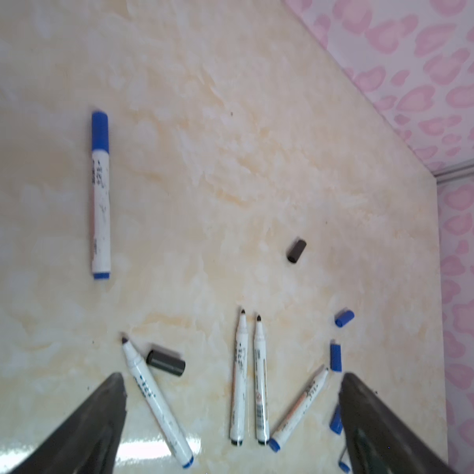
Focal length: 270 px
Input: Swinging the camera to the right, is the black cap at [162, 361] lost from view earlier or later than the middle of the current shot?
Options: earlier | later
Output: earlier
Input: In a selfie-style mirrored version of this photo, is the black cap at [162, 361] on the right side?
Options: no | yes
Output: yes
